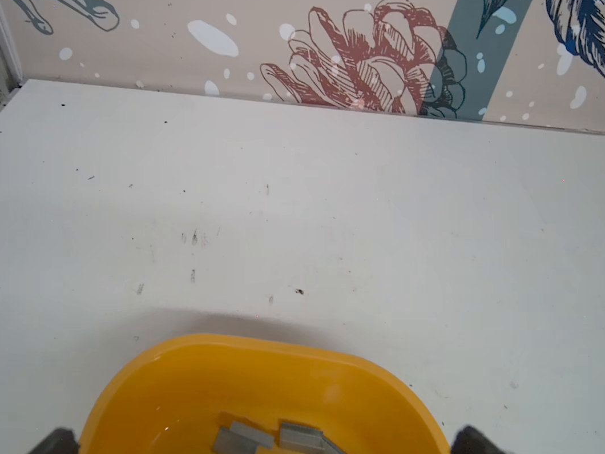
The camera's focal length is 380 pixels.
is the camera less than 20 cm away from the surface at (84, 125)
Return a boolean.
false

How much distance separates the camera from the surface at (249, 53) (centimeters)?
That's 47.8 cm.

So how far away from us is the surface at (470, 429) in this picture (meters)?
About 0.097 m.

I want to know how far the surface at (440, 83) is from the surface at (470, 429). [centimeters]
~49.7 cm

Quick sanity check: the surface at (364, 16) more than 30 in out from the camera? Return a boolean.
false

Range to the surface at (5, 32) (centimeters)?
Approximately 43.2 cm.

